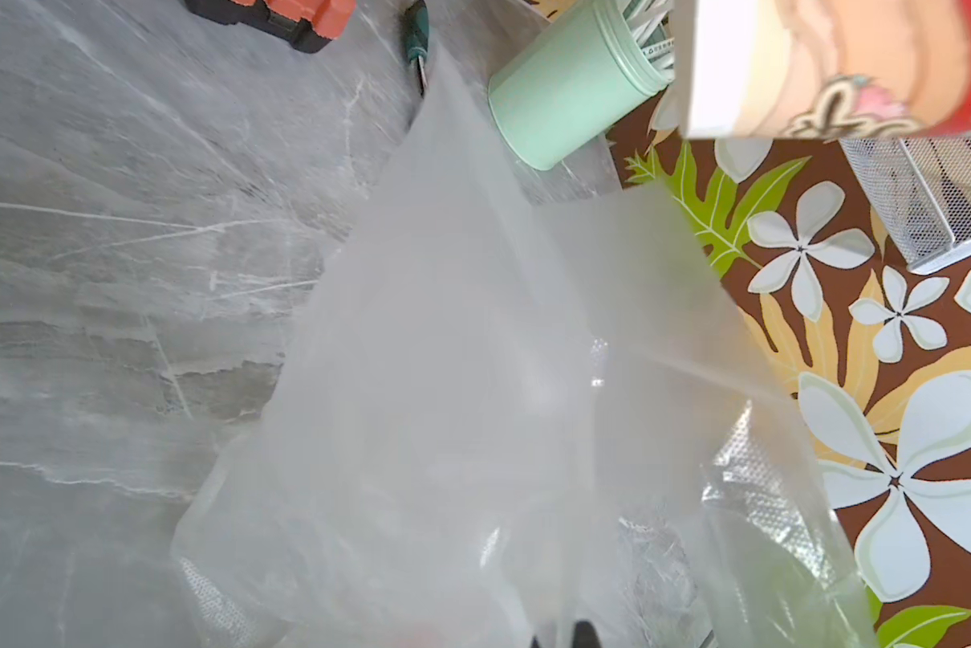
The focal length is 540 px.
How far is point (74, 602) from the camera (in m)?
0.21
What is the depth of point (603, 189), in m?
0.69
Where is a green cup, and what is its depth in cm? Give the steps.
Position in the image: (583, 75)
Endpoints: (500, 129), (631, 36)
Span in pixels = √((631 - 500)² + (129 - 36)²) = 161 px
Physical span ≈ 15.1 cm
Depth = focal length × physical span / span in pixels = 540 × 15.1 / 161 = 50.6 cm
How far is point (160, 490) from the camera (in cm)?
24.6
